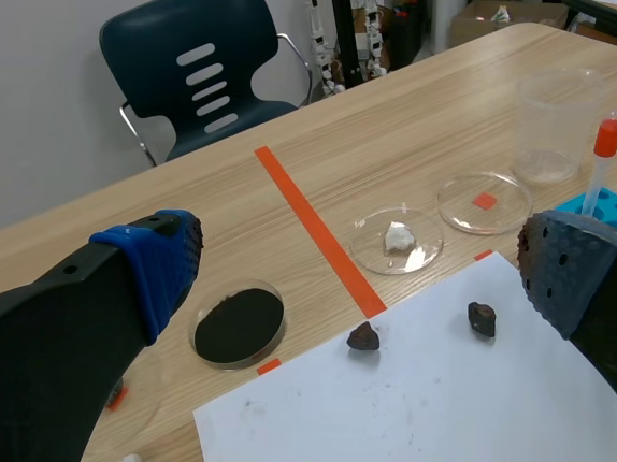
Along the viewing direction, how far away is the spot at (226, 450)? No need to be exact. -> Looks like 31 centimeters.
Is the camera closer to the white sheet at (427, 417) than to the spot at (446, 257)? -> yes
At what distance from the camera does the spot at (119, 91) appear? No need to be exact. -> 113 centimeters.
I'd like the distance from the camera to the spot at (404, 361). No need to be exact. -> Approximately 32 centimeters.
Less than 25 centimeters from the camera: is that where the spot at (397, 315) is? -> no
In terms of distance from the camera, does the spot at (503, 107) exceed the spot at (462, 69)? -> no
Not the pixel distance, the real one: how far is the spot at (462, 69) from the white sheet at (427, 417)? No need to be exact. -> About 54 centimeters.
